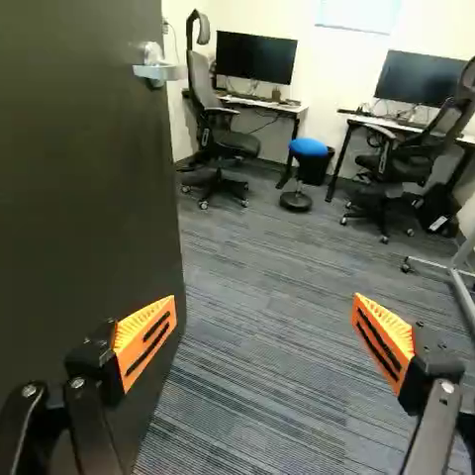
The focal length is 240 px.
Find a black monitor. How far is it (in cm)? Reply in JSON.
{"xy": [250, 56], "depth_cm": 229.3}
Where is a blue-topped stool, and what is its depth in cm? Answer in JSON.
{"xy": [312, 153], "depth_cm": 182.3}
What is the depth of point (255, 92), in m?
2.600
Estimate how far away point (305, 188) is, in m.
2.668
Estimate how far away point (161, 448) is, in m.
0.754
